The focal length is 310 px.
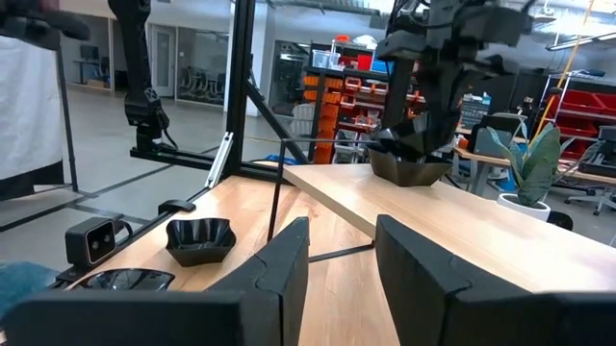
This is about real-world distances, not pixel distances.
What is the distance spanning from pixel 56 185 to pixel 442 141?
3081 mm

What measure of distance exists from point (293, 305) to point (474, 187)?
2.79 metres

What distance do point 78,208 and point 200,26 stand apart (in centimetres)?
318.0

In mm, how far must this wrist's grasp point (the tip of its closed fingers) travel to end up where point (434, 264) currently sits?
43

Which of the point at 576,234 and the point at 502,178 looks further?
the point at 502,178

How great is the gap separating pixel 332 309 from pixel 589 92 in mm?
4596

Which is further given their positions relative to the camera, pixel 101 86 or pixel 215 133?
pixel 101 86

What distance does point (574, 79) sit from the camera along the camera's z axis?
140.15 inches

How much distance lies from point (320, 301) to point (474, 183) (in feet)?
8.19

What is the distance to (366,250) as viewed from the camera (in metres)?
0.51

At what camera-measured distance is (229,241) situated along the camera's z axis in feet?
1.42

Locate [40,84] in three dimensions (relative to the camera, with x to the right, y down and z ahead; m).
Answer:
(-1.886, -0.644, 2.170)

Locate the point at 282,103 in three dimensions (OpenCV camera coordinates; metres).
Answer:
(-0.375, -1.017, 4.389)

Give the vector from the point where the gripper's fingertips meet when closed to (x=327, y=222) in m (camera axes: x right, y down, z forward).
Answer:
(0.025, 0.071, 0.486)

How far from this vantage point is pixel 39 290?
338 millimetres

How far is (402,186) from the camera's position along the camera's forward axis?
1.258 feet

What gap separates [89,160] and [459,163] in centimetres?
372.4

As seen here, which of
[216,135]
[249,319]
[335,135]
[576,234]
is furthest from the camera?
[216,135]

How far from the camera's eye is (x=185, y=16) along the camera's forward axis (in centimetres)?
437.6

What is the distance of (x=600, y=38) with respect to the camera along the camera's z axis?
11.872ft

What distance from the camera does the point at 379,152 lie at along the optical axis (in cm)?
39.2

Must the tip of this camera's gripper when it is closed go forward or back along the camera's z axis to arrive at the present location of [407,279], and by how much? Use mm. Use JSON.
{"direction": "back", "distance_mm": 31}

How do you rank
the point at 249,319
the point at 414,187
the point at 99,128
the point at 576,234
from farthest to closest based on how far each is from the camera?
the point at 99,128, the point at 414,187, the point at 576,234, the point at 249,319

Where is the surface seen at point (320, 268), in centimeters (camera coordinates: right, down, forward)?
(1.5, 13.3, 44.5)

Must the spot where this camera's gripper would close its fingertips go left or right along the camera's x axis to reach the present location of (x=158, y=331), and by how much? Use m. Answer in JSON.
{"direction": "left", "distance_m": 0.028}

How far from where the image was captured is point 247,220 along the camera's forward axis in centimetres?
56.0

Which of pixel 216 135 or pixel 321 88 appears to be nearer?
pixel 321 88
